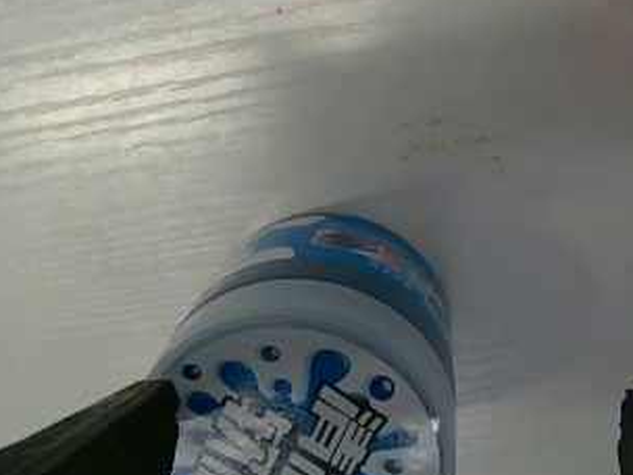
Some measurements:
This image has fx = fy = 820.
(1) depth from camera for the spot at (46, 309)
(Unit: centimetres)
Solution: 23.1
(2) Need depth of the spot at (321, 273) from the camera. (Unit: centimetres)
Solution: 16.2
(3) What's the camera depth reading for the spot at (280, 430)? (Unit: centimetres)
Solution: 15.4
